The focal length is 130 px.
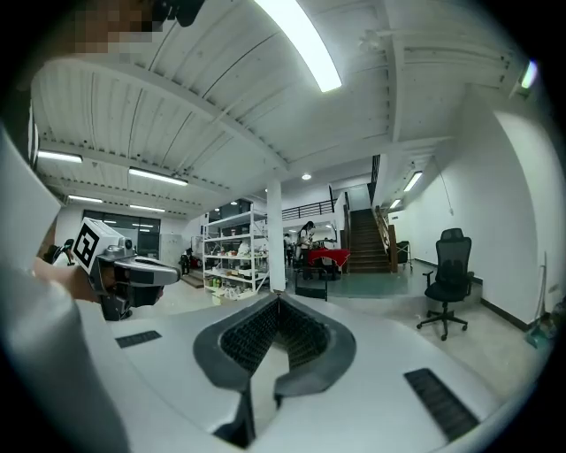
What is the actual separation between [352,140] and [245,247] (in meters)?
2.723

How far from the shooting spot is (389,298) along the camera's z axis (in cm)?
151.6

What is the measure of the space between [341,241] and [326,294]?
228.9cm

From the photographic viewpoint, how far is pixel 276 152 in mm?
2213

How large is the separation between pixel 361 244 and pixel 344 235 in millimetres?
1320

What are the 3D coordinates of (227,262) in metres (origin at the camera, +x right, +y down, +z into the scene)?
(-1.714, 1.066, 4.099)

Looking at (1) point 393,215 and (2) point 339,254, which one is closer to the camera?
(2) point 339,254

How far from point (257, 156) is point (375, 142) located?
6.760 feet

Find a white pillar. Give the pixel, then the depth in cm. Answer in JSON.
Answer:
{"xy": [275, 244], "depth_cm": 259.2}

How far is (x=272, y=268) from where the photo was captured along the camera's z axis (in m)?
2.537

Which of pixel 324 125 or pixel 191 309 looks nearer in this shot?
pixel 324 125

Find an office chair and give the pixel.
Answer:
[452,253]

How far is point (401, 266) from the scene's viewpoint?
10.138 ft

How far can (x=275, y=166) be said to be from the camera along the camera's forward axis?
2.689 m

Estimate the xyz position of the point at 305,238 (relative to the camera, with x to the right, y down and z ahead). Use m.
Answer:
(0.659, 0.240, 3.495)

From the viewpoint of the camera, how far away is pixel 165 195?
3412 millimetres

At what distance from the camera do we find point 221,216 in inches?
245.01

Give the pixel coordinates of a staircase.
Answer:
(363,238)

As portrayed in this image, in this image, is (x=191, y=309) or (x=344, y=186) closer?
(x=191, y=309)

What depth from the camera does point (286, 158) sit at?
2.417 meters
